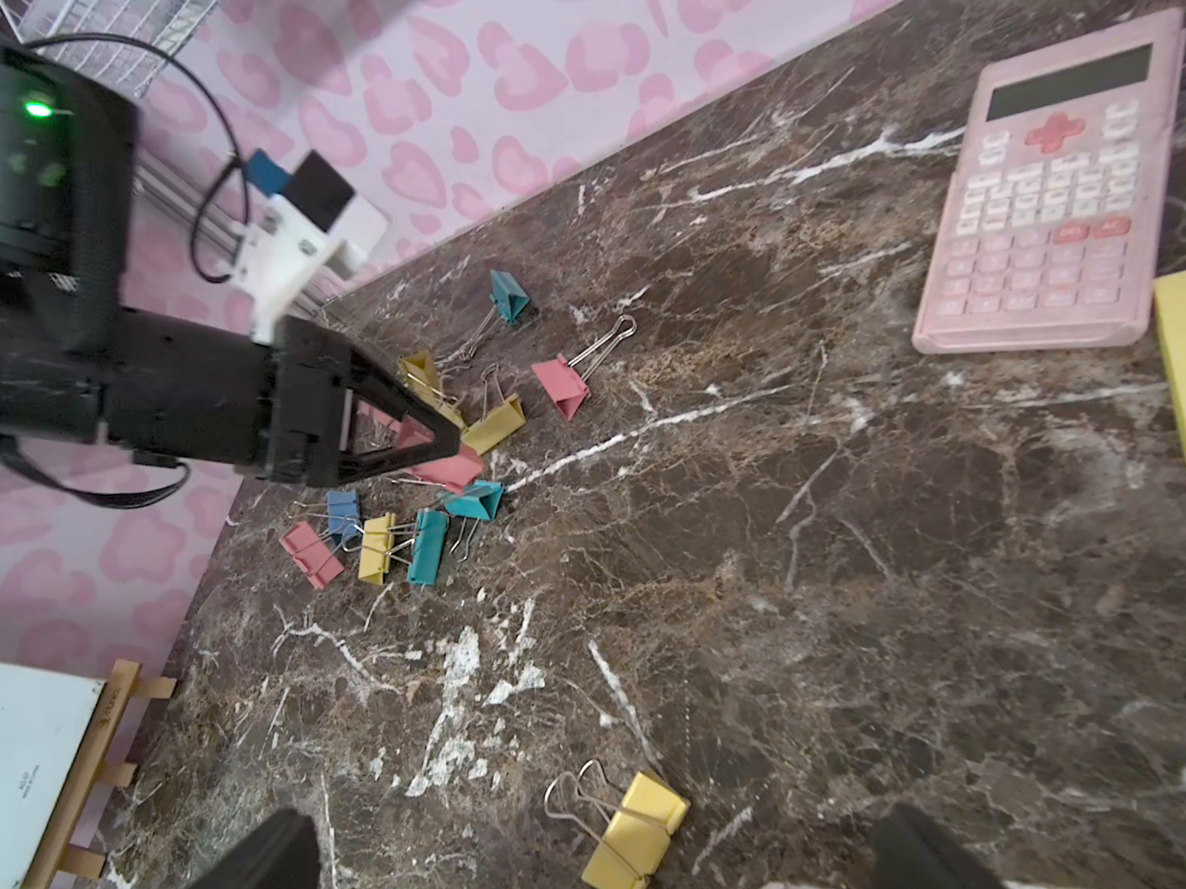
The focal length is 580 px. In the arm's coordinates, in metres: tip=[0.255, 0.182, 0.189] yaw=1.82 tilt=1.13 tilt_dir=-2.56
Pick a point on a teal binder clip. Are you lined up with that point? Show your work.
Teal binder clip: pixel (433, 520)
Where the gripper would land if lowered vertically: (851, 880)
Error right in the image ≈ -0.244 m
Error up in the image ≈ 0.216 m
Image right, in the arm's axes = (cos(yaw), sin(yaw)) = (cos(1.82), sin(1.82)) = (-0.247, 0.969)
Image up, in the arm's axes = (-sin(yaw), cos(yaw)) = (-0.969, -0.247)
Move = error right × image right + error up × image up = -0.244 × (-0.247, 0.969) + 0.216 × (-0.969, -0.247) = (-0.149, -0.290) m
Goal = tip + move = (0.255, 0.182) + (-0.149, -0.290) = (0.106, -0.108) m
Length of the move = √((-0.149)² + (-0.290)²) = 0.326 m
Lined up (within 0.02 m)? 0.326 ≥ 0.02, so no
